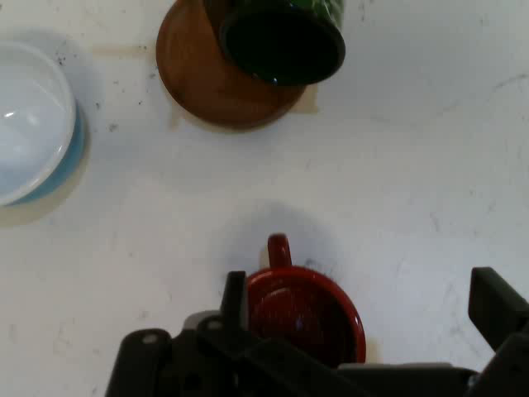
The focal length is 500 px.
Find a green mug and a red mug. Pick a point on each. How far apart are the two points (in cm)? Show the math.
Green mug: pixel (281, 36), depth ≈ 38.4 cm
Red mug: pixel (302, 313), depth ≈ 38.8 cm
Difference in the image plane ≈ 21.4 cm
Depth difference = 38.8 − 38.4 = 0.4 cm
Straight-line distance = √(difference in the image plane² + depth difference²) = √(21.4² + 0.4²) = 21.4 cm
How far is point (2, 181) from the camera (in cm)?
45.8
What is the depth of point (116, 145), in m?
0.467
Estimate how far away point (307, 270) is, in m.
0.325
